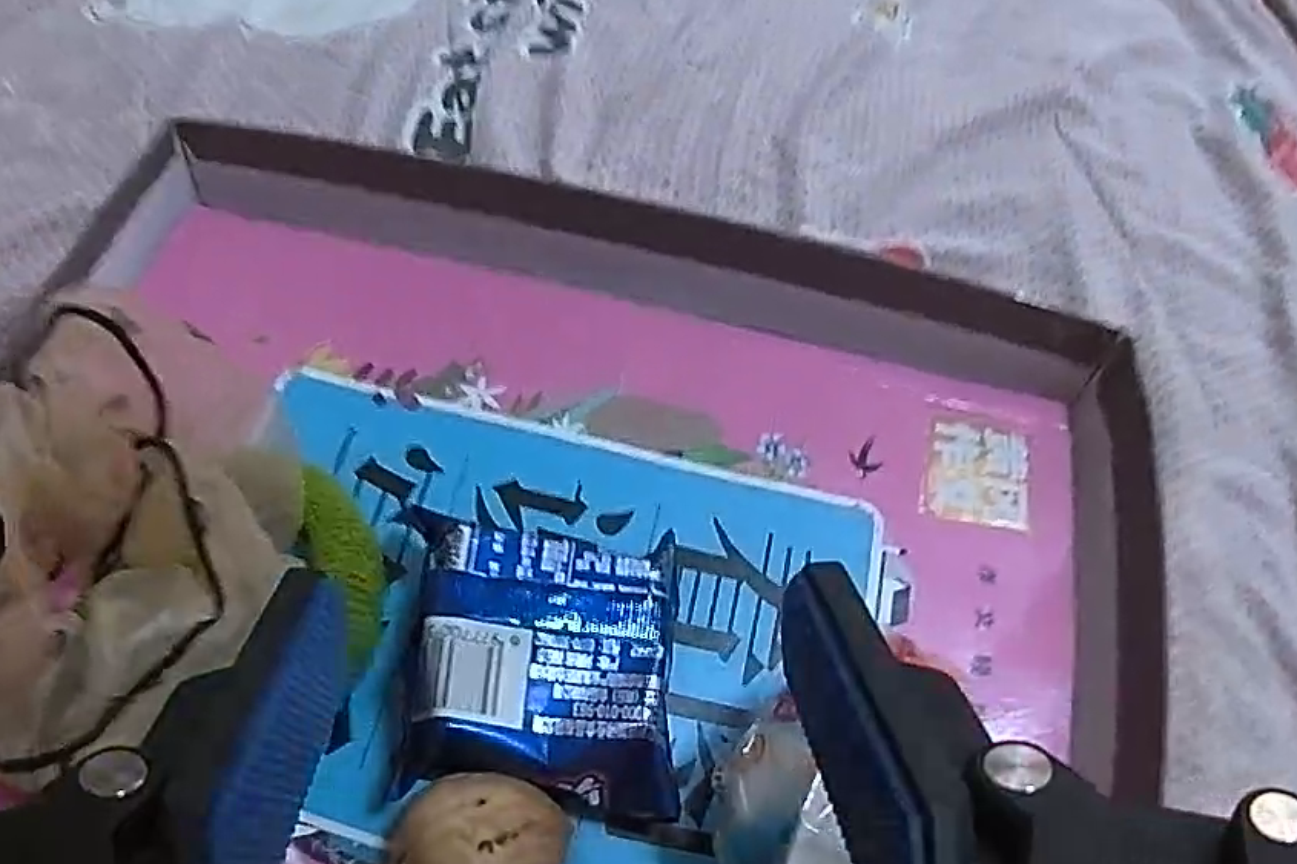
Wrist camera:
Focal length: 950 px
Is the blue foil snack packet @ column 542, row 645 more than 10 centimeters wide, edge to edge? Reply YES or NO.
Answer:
NO
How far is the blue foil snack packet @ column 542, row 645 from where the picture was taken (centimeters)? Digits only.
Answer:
18.7
